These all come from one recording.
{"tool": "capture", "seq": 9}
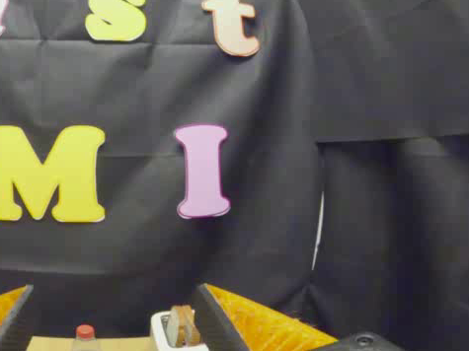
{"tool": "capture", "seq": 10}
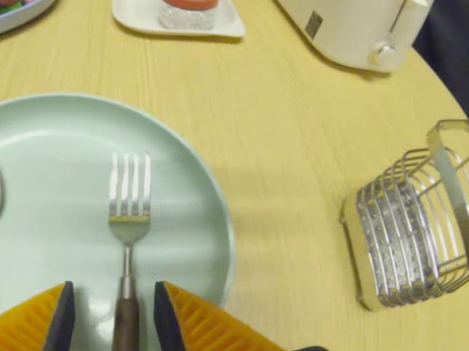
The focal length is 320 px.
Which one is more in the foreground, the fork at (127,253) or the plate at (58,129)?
The fork.
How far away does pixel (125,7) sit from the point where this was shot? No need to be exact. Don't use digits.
Thirty-one centimetres.
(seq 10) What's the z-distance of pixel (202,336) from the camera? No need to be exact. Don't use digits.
Ten centimetres.
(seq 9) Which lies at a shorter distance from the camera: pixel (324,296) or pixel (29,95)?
Pixel (29,95).
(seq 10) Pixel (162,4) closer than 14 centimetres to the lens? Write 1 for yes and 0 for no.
0
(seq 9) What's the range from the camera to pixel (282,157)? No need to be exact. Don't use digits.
One hundred one centimetres.
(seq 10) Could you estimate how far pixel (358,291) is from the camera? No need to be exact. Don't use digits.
Twenty centimetres.
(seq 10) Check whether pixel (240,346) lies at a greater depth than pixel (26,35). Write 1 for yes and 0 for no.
0
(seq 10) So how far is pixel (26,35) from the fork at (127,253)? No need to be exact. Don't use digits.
Twenty-eight centimetres.
